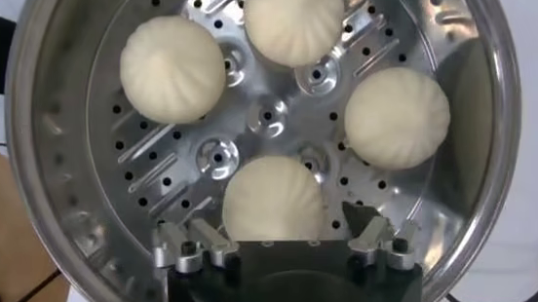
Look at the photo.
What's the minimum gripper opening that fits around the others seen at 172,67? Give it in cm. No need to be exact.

7cm

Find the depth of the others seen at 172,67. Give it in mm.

208mm

